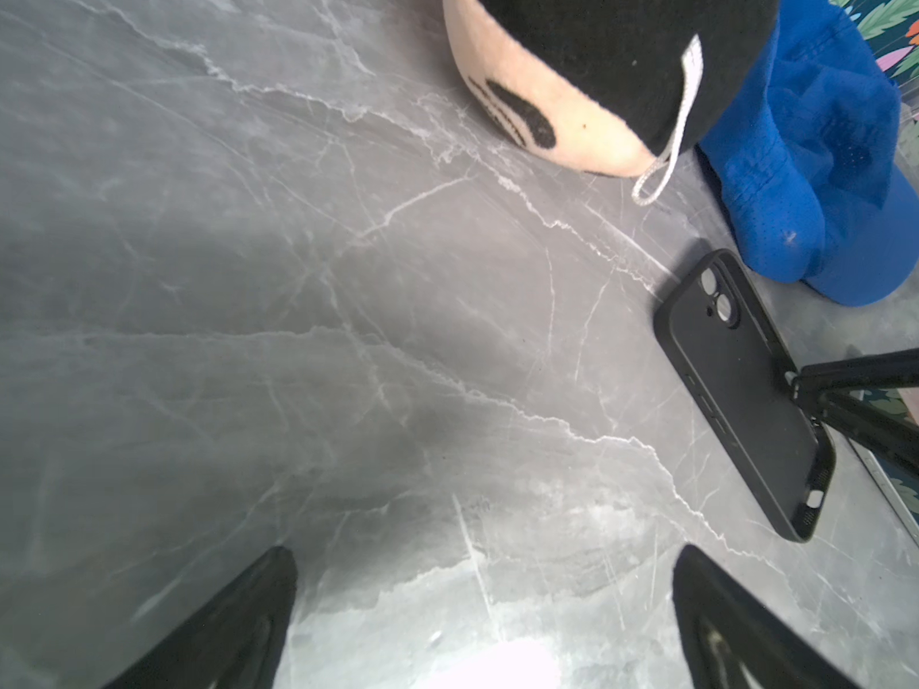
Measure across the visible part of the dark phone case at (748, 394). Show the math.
Actual size ~ 16.2 cm
Opposite edges: (687, 278), (816, 522)
Apparent size = sqrt((816 - 687)**2 + (522 - 278)**2) = 276 px
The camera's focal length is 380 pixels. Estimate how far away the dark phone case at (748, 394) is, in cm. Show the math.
Distance = focal length * actual size / apparent size = 380 * 16.2 / 276 = 22.3 cm
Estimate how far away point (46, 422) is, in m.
0.096
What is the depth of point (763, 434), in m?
0.226
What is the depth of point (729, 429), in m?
0.206
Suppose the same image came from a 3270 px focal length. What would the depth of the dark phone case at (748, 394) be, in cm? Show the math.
Distance = focal length * actual size / apparent size = 3270 * 16.2 / 276 = 191.9 cm
